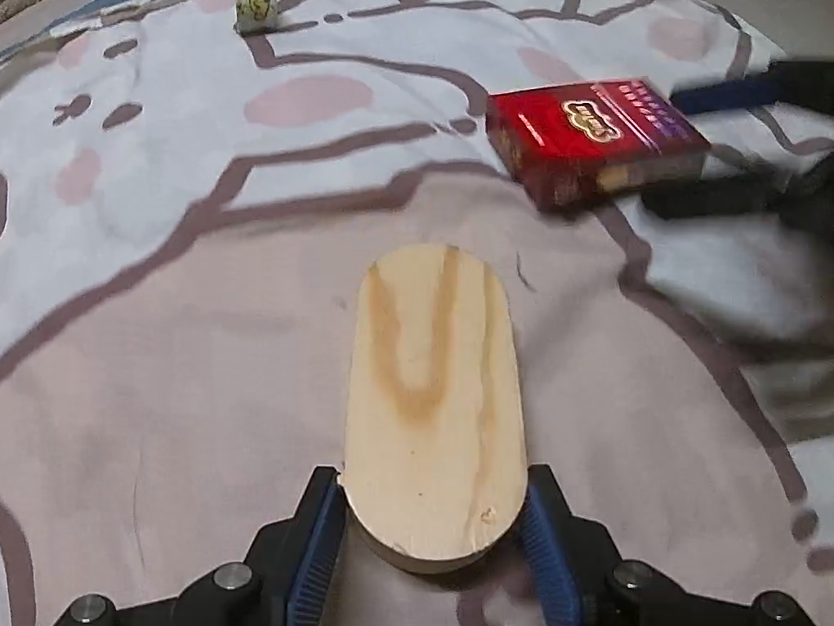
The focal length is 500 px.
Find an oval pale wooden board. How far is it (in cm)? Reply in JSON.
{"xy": [434, 480], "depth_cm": 10.9}
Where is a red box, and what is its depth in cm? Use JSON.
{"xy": [575, 145], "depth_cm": 17.0}
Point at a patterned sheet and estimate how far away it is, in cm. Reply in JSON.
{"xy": [103, 266], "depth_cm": 16.7}
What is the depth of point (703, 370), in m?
0.156
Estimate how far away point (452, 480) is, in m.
0.109
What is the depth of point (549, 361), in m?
0.155
